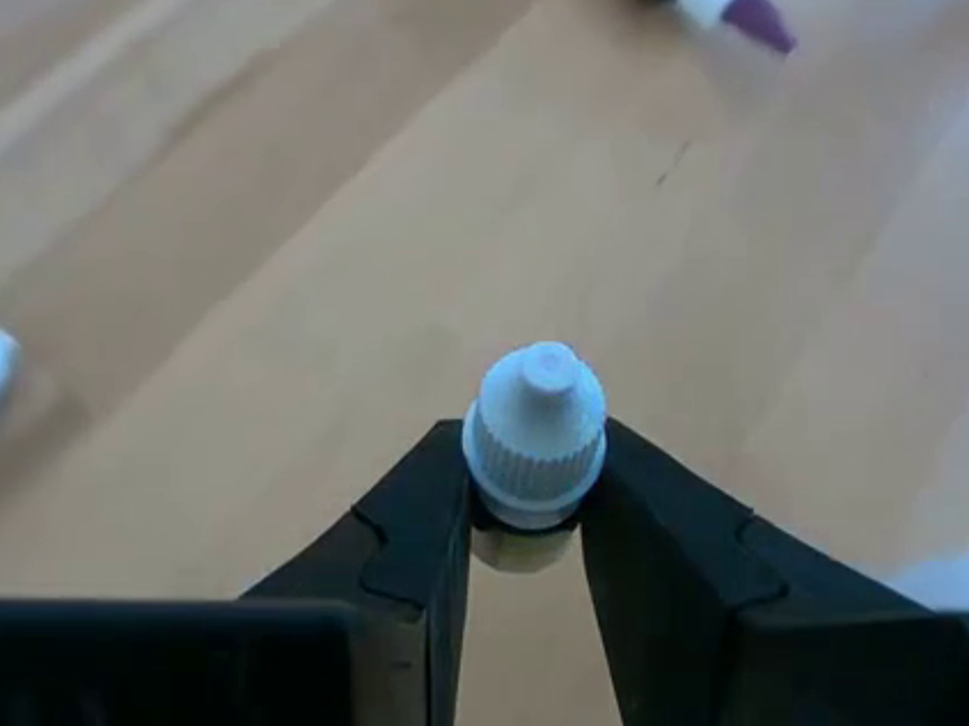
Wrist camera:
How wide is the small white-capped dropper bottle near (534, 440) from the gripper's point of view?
1.7 centimeters.
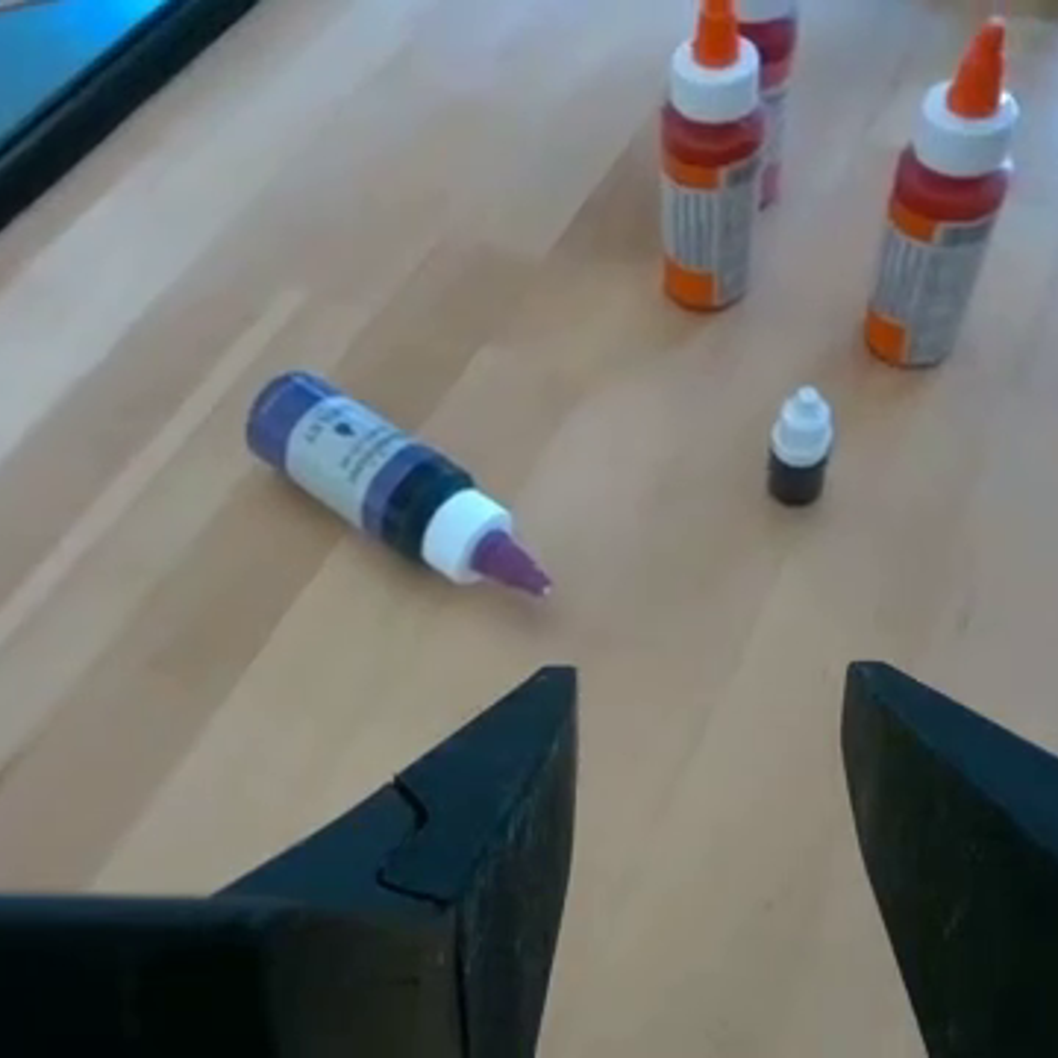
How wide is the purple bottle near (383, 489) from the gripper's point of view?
3.5 centimeters.
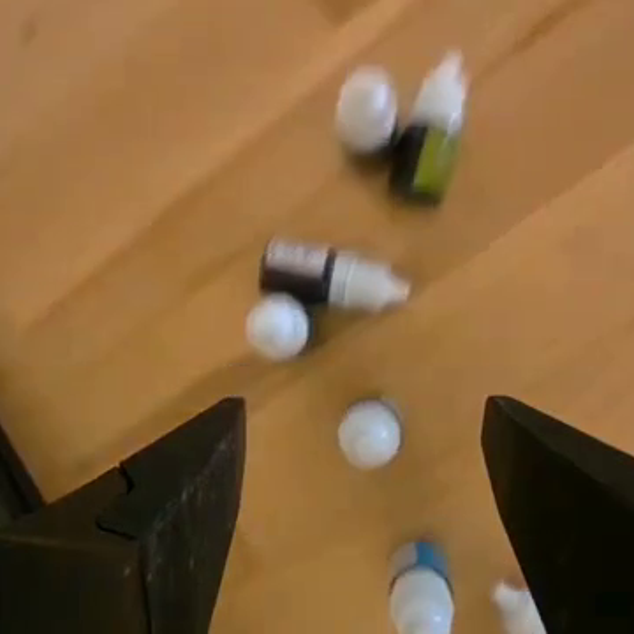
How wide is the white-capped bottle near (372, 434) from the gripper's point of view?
2.1 centimeters.
